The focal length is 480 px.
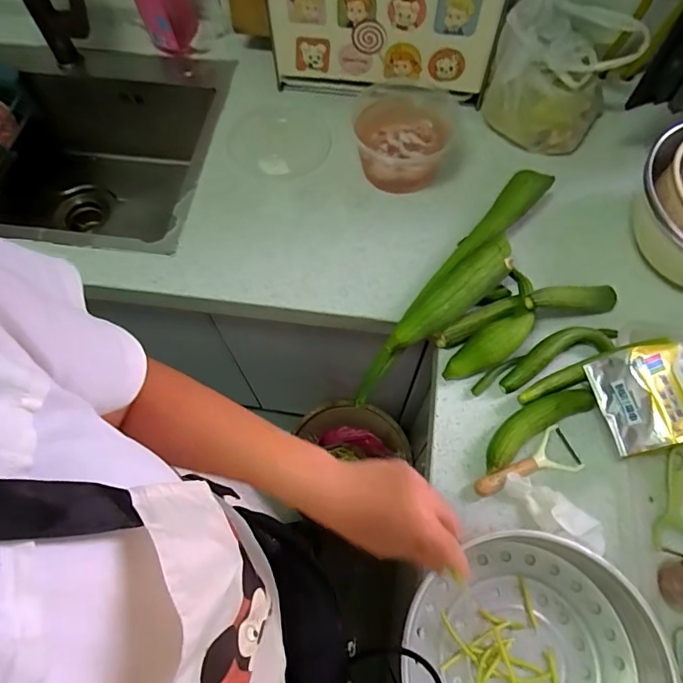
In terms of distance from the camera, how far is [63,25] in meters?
0.86

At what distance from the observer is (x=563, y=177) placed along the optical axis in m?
0.79

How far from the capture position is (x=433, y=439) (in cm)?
60.8

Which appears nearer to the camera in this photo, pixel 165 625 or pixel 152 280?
pixel 165 625

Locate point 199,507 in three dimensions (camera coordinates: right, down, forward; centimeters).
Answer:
(-8.8, 10.3, 29.0)

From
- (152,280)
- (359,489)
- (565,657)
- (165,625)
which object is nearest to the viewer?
(165,625)

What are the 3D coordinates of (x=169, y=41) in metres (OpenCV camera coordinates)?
(-0.315, -0.548, 0.894)

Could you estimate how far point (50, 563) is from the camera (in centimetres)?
20.1

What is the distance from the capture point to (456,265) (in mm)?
660

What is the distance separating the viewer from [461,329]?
64.0cm

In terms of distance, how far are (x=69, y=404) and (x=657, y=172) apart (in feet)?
2.48

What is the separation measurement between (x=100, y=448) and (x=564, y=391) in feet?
1.78

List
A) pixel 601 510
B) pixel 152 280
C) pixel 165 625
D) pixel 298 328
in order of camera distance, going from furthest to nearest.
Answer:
pixel 298 328 > pixel 152 280 > pixel 601 510 > pixel 165 625

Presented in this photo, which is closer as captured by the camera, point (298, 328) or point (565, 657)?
point (565, 657)

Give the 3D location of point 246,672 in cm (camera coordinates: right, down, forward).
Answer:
(-6.3, 22.2, 31.0)

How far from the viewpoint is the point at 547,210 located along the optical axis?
76.9cm

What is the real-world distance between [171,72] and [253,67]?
0.508 feet

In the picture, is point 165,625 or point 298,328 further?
point 298,328

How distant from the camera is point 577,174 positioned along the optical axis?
79.6 cm

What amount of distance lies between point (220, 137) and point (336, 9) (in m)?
0.27

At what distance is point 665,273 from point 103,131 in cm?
108.2

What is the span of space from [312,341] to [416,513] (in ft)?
1.92

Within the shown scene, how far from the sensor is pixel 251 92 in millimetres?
902
